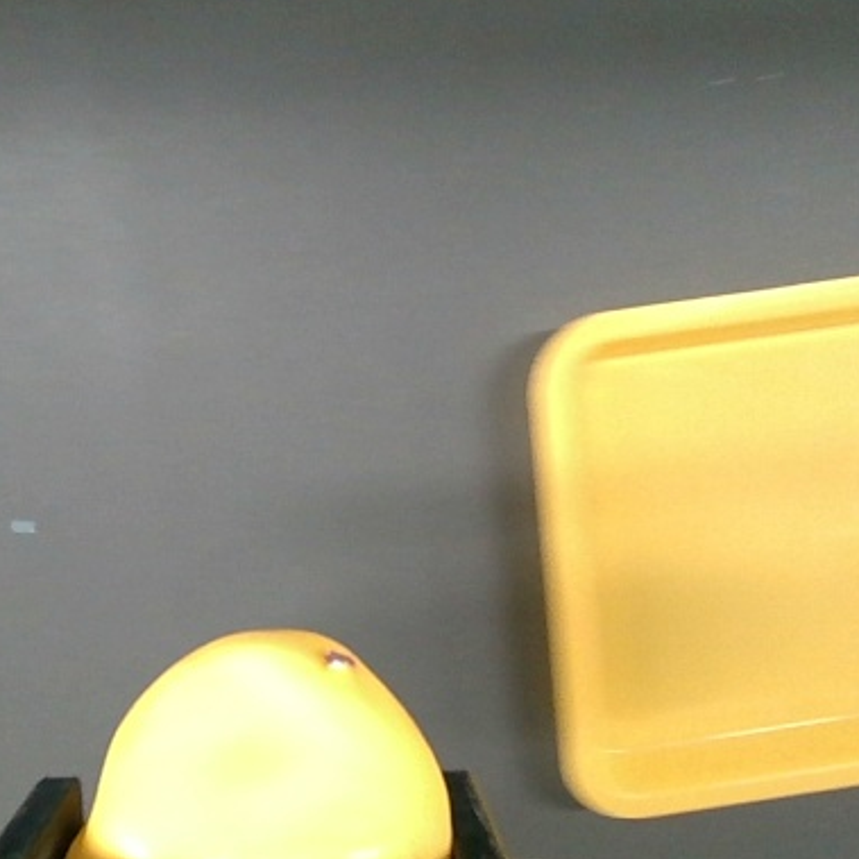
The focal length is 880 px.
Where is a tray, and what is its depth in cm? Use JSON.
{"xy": [787, 474], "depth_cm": 44.7}
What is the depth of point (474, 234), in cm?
42.5
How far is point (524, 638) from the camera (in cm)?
46.5
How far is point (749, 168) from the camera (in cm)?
42.3
